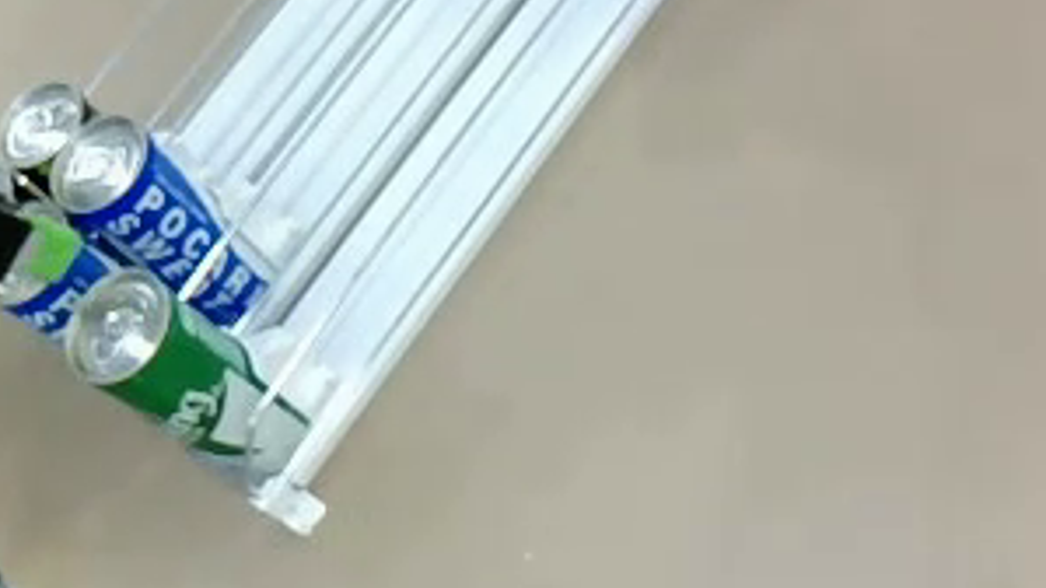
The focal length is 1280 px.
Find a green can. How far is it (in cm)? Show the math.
Pixel: (141, 344)
Opposite edges: (162, 417), (220, 325)
Apparent size = √((220 − 162)² + (417 − 325)²) = 109 px
Physical size ≈ 4.6 cm
Depth = focal length × physical size ÷ apparent size = 1280 × 4.6 ÷ 109 = 54.0 cm
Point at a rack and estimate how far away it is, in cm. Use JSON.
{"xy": [358, 113], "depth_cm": 69.3}
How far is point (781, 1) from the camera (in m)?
0.626
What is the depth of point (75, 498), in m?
0.670
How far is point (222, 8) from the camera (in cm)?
77.9
